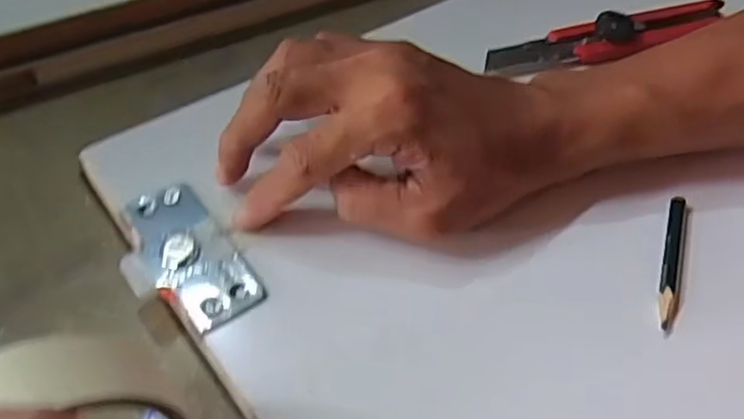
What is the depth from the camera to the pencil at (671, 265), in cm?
29.3
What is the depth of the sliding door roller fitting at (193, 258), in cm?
28.7
